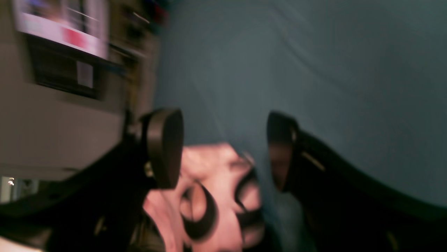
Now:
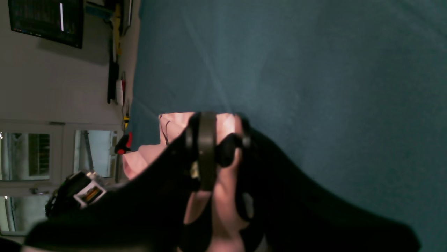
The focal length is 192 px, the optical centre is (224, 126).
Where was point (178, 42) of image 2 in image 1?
[186, 91]
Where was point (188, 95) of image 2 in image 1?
[194, 131]
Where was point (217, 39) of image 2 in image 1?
[216, 87]
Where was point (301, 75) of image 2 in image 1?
[274, 108]
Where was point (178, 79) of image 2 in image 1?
[186, 120]
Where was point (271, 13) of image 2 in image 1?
[252, 69]
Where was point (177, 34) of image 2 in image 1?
[185, 85]
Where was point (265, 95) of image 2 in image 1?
[252, 124]
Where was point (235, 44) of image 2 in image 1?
[229, 90]
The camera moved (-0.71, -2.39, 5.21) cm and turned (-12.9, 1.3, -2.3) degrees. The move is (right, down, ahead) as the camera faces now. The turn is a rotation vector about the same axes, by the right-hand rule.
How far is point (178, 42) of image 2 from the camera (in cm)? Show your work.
In image 1: (186, 91)
Lens distortion: small
With the camera's turn undone = (186, 91) rotated by (12.9, -1.3, 2.3) degrees = (181, 42)
Parallax in x = 181 - 178 = 3 px, too small to triangulate
Depth: about 32.2 cm
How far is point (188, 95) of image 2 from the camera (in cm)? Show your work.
In image 1: (194, 131)
Lens distortion: small
With the camera's turn undone = (194, 131) rotated by (12.9, -1.3, 2.3) degrees = (190, 86)
Parallax in y = 86 - 95 = -9 px, too small to triangulate
Depth: about 28.5 cm
